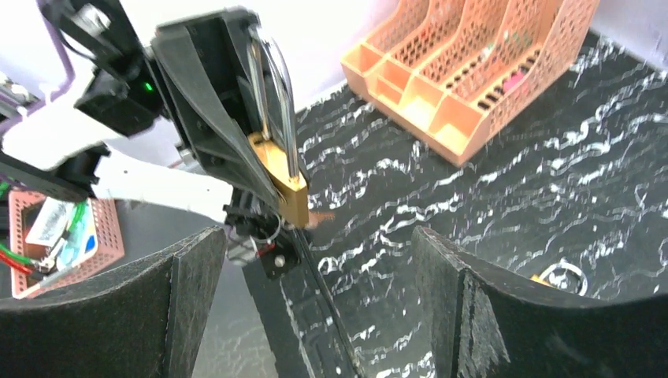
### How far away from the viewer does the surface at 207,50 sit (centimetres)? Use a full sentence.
Looking through the camera, the surface at 207,50 is about 22.3 centimetres away.

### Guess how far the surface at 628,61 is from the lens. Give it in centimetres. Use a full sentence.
The z-distance from the camera to the surface at 628,61 is 62.6 centimetres.

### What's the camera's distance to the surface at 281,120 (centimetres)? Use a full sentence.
Looking through the camera, the surface at 281,120 is about 22.1 centimetres away.

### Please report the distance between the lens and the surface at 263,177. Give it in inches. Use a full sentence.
Relative to the camera, the surface at 263,177 sits at a depth of 8.4 inches.

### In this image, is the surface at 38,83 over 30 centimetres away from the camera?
Yes

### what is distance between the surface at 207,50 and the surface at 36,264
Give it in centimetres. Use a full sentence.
Going straight from the surface at 207,50 to the surface at 36,264 covers 79.8 centimetres.

